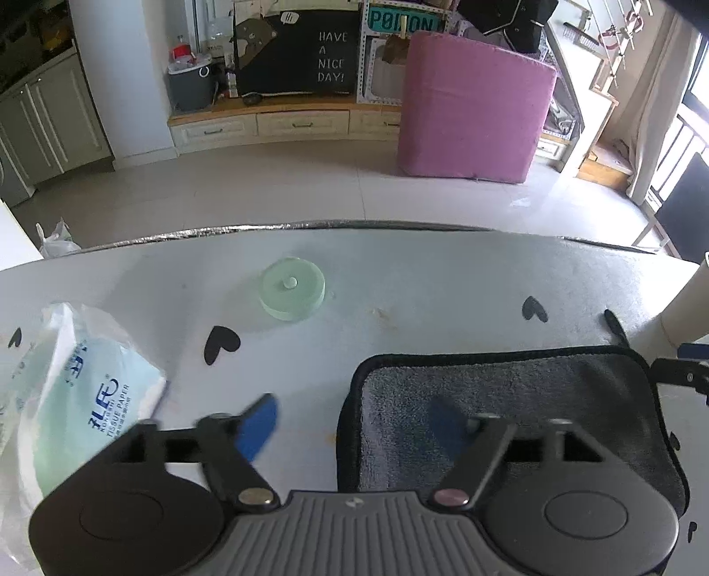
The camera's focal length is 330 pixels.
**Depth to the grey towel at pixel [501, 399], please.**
approx. 210mm

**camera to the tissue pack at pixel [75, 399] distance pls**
approx. 137mm

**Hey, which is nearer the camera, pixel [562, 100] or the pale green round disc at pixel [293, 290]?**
the pale green round disc at pixel [293, 290]

